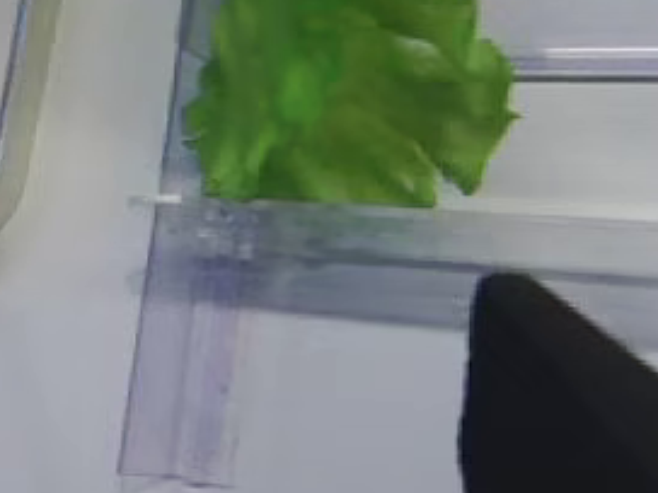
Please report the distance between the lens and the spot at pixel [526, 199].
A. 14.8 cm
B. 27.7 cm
B
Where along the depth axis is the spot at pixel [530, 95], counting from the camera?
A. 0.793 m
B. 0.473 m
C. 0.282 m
C
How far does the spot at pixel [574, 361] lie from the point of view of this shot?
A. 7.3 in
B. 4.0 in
B
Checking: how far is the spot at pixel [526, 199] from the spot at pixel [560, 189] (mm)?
8 mm
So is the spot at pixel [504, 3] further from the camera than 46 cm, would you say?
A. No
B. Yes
A
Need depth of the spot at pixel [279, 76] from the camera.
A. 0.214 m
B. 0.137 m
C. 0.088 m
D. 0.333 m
A
